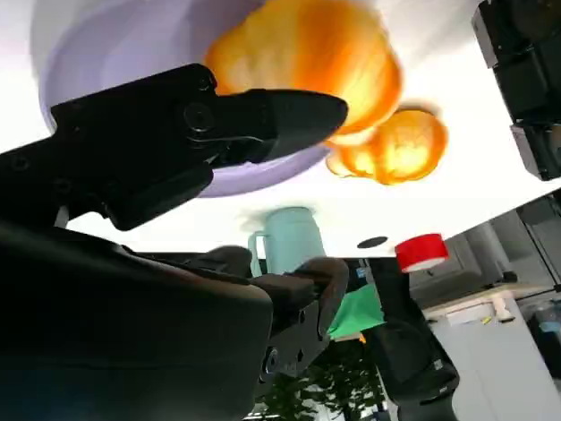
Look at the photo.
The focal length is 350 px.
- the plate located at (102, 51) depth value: 19.3 centimetres
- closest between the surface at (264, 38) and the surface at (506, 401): the surface at (264, 38)
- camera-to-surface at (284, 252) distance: 40.2 centimetres
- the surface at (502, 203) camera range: 57.2 centimetres
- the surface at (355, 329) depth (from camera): 110.8 centimetres
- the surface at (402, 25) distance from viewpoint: 21.9 centimetres
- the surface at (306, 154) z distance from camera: 29.6 centimetres
